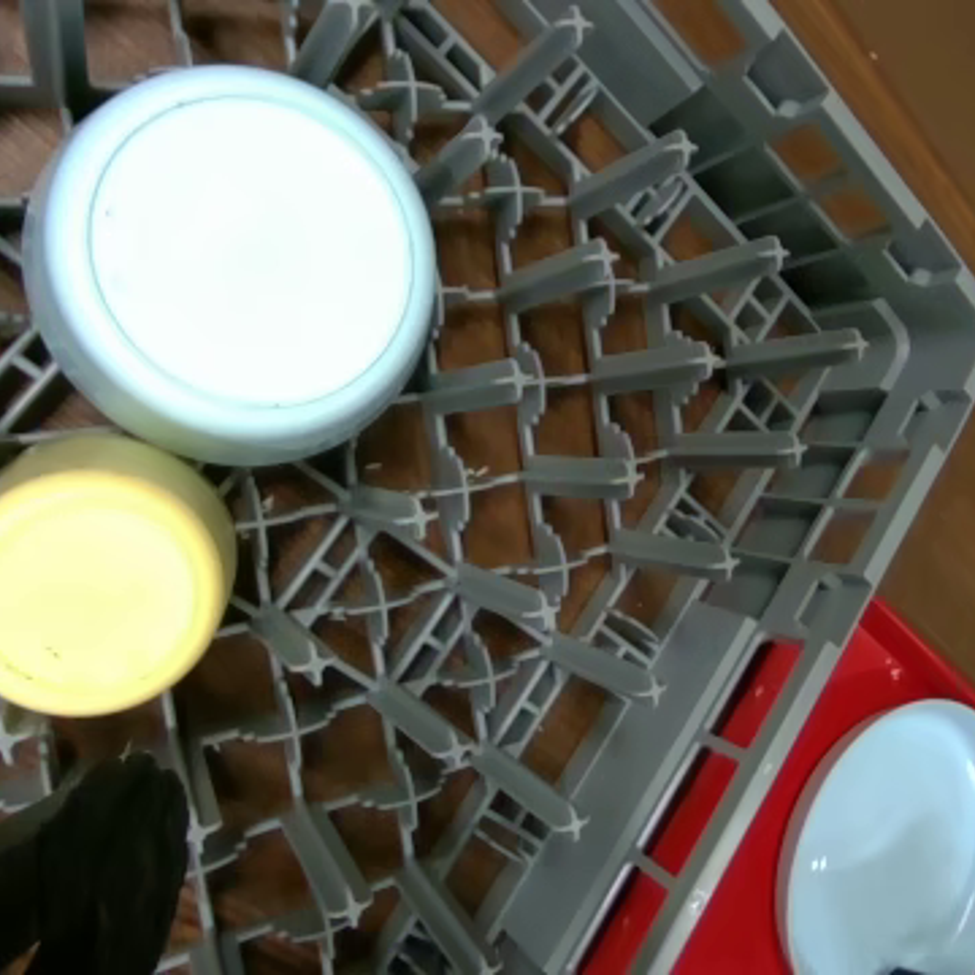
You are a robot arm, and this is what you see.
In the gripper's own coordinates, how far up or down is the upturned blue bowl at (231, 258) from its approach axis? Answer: up by 1.0 in
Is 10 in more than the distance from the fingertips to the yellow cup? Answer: yes
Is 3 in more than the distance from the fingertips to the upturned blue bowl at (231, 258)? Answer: no
